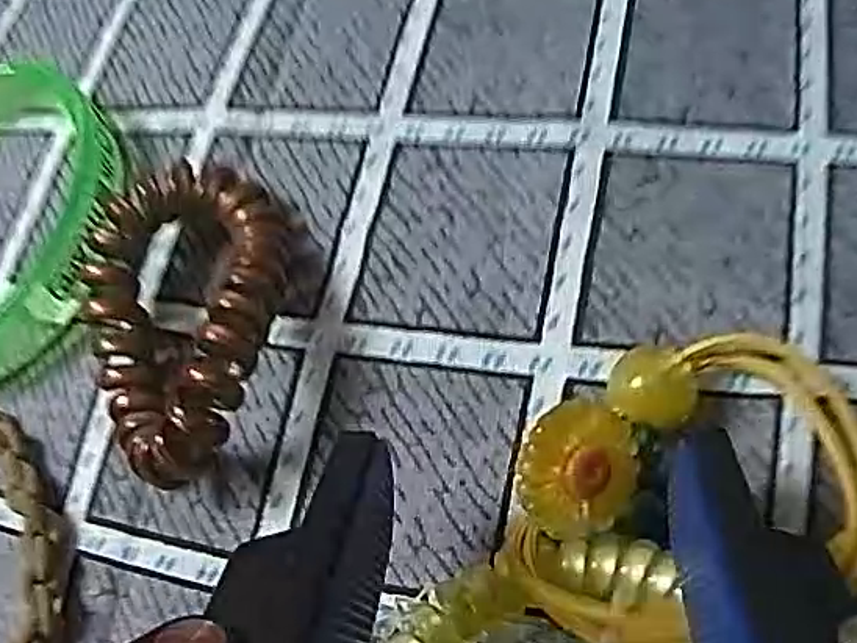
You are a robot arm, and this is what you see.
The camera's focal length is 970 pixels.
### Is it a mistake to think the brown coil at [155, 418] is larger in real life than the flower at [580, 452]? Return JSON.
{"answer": "no"}

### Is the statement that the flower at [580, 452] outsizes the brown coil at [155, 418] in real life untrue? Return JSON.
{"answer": "yes"}

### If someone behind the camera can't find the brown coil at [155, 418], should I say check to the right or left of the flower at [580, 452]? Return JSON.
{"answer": "left"}

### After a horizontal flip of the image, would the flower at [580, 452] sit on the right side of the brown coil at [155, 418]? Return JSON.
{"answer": "no"}

